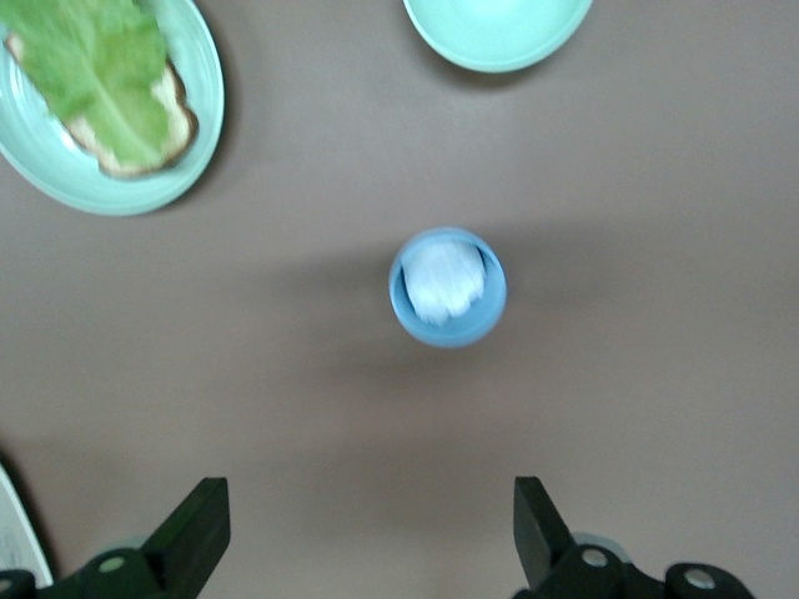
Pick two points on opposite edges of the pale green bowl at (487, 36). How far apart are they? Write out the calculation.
Actual span ≈ 10.2 cm
Opposite edges: (421, 36), (571, 36)
Span in pixels = 571 − 421 = 150 px
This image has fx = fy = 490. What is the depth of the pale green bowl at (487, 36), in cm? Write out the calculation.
Distance from the camera = focal length × actual span / span in pixels = 490 × 10.2 / 150 = 33.3 cm
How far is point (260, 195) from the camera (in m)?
0.416
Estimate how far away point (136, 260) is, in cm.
43.6
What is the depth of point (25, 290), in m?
0.448
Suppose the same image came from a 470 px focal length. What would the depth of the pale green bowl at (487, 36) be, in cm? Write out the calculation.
Distance from the camera = focal length × actual span / span in pixels = 470 × 10.2 / 150 = 32.0 cm
